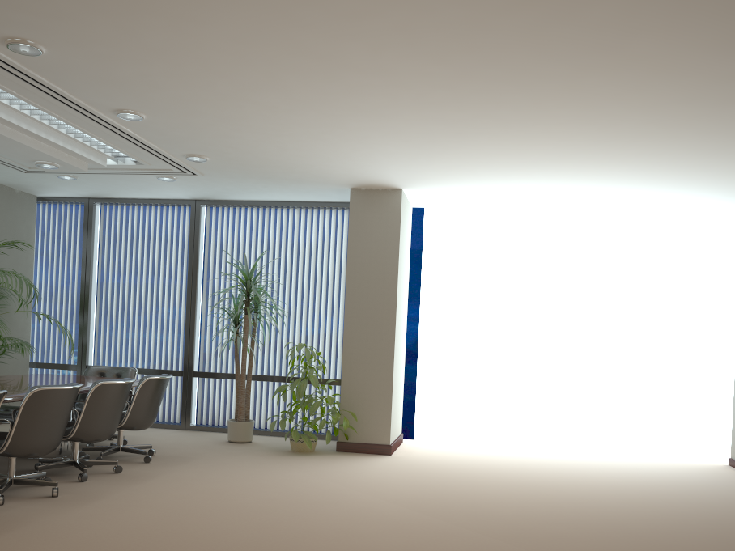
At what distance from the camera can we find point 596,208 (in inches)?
346

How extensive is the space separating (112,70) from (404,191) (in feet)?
13.2

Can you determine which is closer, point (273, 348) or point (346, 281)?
point (346, 281)

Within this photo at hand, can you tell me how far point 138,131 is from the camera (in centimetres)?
648

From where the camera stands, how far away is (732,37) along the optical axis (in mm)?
4002

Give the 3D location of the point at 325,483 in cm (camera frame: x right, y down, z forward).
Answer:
(-38, 186, 625)

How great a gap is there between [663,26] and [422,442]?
6.37 metres

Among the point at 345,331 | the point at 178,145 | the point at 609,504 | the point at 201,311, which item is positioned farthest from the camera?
the point at 201,311

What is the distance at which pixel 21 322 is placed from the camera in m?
9.55

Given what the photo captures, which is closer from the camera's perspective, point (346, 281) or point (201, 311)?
point (346, 281)

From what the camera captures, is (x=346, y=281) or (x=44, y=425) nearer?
(x=44, y=425)

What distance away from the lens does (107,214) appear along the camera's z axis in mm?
9901

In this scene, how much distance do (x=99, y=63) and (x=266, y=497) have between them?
133 inches

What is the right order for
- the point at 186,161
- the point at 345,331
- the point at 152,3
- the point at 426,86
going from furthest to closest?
the point at 345,331, the point at 186,161, the point at 426,86, the point at 152,3

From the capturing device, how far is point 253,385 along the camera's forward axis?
30.5 ft

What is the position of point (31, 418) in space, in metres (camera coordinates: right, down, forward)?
(-2.42, 1.03, 5.12)

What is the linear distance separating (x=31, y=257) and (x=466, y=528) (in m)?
7.44

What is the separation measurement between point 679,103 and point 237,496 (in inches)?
173

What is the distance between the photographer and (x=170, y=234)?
968 centimetres

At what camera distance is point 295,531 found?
4.63 metres

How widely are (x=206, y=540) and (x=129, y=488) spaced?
1.67 metres

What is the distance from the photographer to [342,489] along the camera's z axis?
6.00m

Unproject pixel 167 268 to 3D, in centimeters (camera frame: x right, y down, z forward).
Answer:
(-267, -9, 966)
